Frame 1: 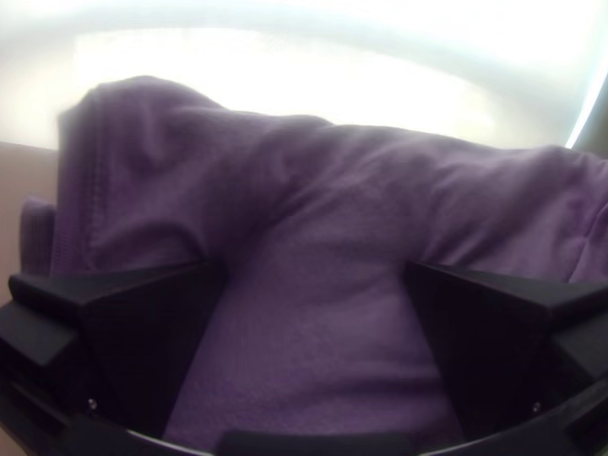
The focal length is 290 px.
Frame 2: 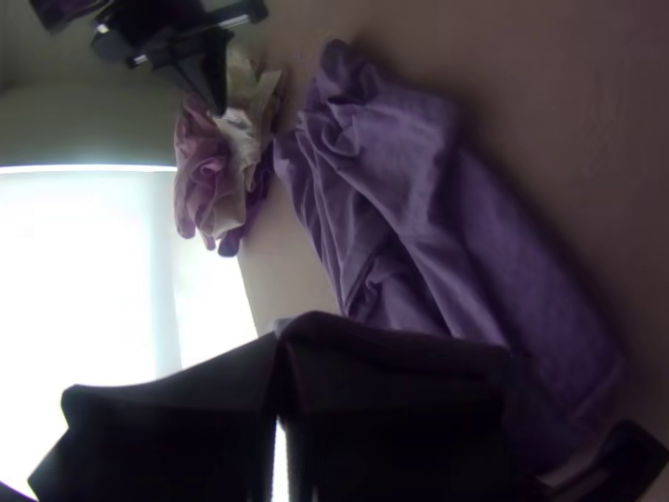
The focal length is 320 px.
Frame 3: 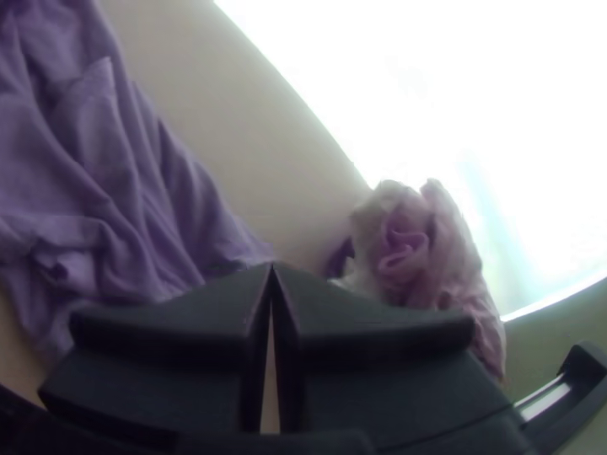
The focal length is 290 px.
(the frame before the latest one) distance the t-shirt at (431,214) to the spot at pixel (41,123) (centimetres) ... 157
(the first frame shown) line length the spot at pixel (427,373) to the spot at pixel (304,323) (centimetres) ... 4
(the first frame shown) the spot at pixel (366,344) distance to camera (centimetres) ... 8
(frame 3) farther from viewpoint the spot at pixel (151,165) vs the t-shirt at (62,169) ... spot at pixel (151,165)
